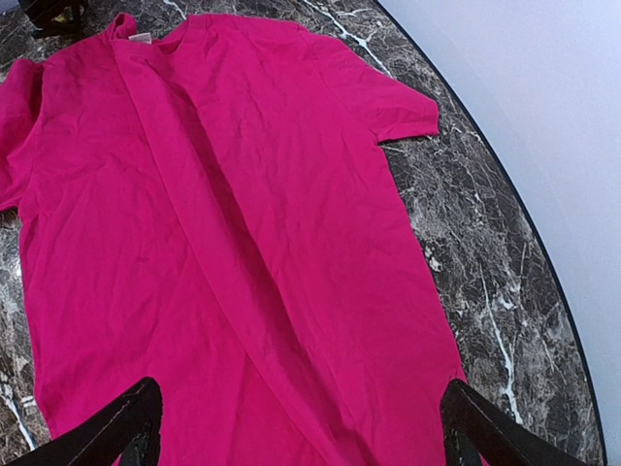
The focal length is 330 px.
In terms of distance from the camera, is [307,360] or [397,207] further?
[397,207]

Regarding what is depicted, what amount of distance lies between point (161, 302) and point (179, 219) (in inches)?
2.80

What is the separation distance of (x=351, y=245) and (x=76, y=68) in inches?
14.88

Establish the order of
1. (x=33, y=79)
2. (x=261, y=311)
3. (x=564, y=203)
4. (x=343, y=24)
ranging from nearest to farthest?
1. (x=261, y=311)
2. (x=33, y=79)
3. (x=564, y=203)
4. (x=343, y=24)

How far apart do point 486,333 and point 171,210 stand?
1.105ft

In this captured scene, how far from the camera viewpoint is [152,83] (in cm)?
28.1

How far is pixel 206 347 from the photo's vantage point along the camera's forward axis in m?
0.251

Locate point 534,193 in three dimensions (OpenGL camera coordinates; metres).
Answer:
(0.312, 0.054, -0.369)

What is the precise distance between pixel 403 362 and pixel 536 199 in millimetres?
292

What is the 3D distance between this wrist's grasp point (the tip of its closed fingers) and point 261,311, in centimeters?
15.7

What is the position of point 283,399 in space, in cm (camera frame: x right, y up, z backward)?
(-1.4, -12.8, -23.5)

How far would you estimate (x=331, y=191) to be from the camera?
31.3cm

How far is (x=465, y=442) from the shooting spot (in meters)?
0.078

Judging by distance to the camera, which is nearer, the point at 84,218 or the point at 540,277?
the point at 84,218

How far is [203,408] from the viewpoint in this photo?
0.235 m

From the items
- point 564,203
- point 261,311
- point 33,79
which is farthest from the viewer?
point 564,203

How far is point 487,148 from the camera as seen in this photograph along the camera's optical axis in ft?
1.317

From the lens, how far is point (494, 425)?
0.063 m

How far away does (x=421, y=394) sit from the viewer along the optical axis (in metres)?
0.269

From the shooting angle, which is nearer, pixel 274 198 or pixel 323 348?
pixel 323 348

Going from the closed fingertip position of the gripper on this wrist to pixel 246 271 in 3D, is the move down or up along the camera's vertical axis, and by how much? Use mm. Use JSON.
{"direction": "up", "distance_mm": 22}

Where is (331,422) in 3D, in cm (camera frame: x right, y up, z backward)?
(2.5, -15.8, -24.7)

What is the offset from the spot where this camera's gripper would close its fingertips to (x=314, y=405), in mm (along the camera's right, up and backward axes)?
(10, -84, -146)

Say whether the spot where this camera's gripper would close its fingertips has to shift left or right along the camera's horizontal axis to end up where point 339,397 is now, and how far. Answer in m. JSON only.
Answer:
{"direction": "right", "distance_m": 0.031}

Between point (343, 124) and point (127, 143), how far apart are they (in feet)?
0.734

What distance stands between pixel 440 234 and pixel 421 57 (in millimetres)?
271

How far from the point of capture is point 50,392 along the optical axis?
206mm
